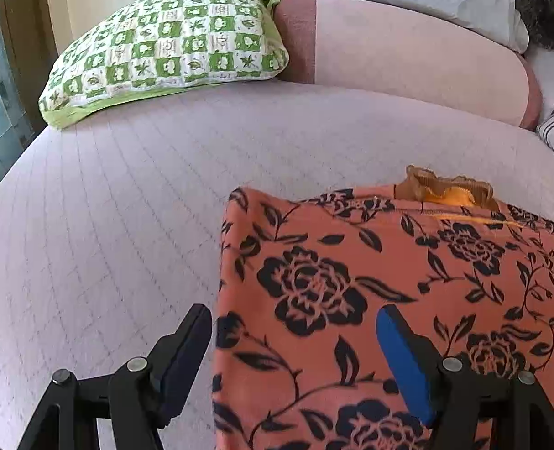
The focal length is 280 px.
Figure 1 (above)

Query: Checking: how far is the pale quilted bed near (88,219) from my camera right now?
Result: 12 inches
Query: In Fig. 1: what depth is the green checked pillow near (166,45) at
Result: 16 inches
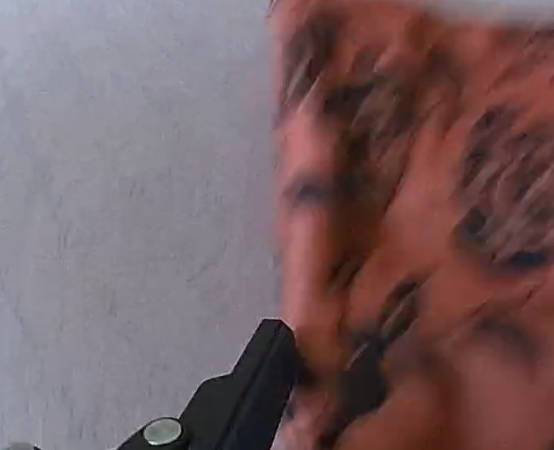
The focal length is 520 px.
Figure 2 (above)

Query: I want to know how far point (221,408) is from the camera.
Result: 4 inches
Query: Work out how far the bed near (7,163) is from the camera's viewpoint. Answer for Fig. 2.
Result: 9 inches
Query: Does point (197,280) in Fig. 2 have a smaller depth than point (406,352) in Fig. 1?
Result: No
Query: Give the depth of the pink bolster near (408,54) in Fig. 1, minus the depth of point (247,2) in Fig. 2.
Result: 8 inches
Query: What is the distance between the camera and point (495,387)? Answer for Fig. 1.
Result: 2 inches
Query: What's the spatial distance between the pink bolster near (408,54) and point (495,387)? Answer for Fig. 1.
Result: 25 inches
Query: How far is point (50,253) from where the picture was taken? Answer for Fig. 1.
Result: 11 inches
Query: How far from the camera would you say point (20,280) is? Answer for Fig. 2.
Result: 7 inches
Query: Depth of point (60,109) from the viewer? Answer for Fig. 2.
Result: 9 inches
